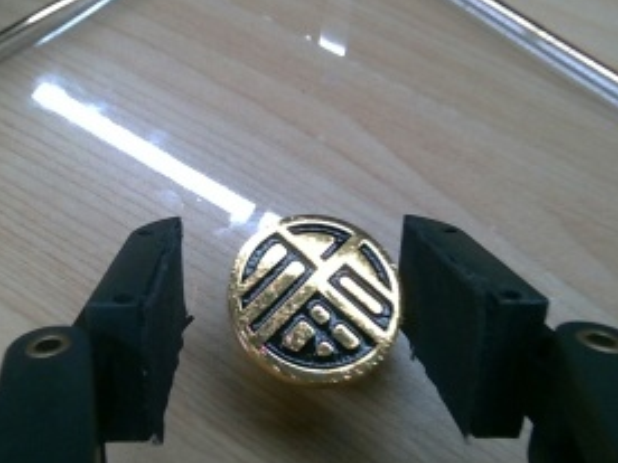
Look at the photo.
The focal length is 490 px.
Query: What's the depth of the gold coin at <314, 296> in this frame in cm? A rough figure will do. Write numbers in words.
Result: Nine centimetres.
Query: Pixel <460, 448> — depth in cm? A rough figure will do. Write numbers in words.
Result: Eleven centimetres.
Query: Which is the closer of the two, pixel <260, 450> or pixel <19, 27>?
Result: Pixel <260, 450>.
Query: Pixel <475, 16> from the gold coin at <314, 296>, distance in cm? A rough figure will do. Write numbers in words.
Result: Thirteen centimetres.
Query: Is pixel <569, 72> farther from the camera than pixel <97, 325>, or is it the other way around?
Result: Pixel <569, 72>.
